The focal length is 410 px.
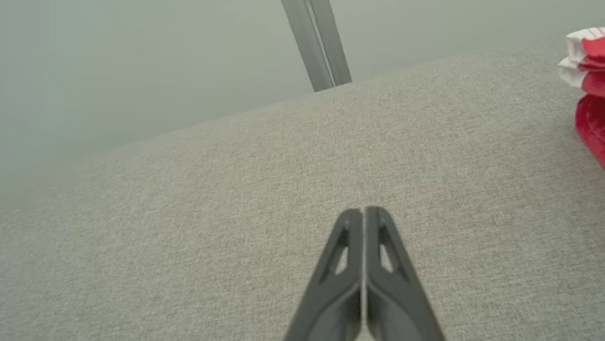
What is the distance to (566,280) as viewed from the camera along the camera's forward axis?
0.584 feet

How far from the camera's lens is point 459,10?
66.8 centimetres

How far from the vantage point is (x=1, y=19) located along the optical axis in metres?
0.753

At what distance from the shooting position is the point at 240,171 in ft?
1.144

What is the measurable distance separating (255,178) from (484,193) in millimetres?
172

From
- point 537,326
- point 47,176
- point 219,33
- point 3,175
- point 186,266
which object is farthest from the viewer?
point 3,175

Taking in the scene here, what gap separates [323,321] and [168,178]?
1.099 ft

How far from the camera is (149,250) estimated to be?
0.299 metres

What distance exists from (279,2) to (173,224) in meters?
0.495

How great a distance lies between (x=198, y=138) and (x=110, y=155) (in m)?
0.121

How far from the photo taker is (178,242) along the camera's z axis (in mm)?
295

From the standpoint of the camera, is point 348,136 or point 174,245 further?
point 348,136

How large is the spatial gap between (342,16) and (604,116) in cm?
52.4

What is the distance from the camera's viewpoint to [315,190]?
0.959 feet

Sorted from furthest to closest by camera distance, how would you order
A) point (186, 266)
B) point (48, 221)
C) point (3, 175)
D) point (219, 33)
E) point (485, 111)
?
point (3, 175) → point (219, 33) → point (48, 221) → point (485, 111) → point (186, 266)

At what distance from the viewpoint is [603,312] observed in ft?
0.529

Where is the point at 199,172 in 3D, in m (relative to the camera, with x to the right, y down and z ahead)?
(-0.088, 0.002, 0.370)

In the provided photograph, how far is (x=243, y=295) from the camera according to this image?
237mm

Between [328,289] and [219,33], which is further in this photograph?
[219,33]

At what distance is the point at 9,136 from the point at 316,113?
0.776m

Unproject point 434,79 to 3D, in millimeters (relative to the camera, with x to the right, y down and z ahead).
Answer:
(126, -86, 385)

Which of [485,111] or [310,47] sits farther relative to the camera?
[310,47]

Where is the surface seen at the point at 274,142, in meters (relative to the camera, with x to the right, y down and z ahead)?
(-0.023, -0.024, 0.373)
